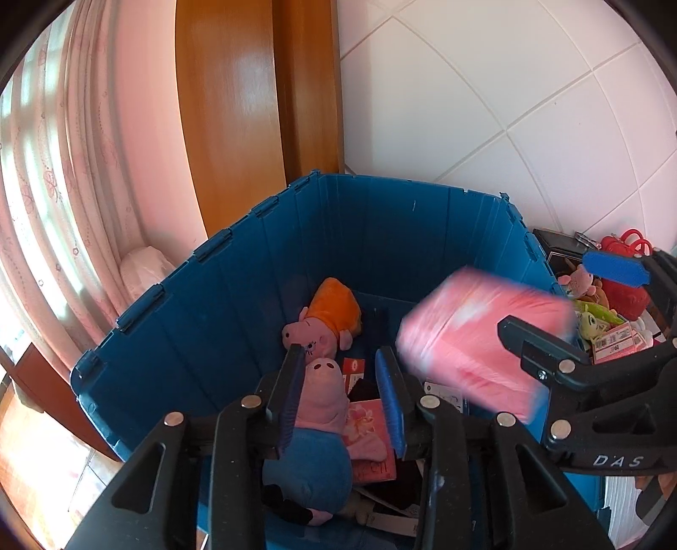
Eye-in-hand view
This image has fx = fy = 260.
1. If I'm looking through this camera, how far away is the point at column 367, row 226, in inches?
21.7 inches
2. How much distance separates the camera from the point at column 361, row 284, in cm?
63.4 centimetres
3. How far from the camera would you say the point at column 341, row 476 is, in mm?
200 millimetres
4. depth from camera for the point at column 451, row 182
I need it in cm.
60.5 centimetres
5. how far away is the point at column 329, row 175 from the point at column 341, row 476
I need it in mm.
523 millimetres
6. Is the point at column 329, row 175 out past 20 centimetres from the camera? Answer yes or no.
yes
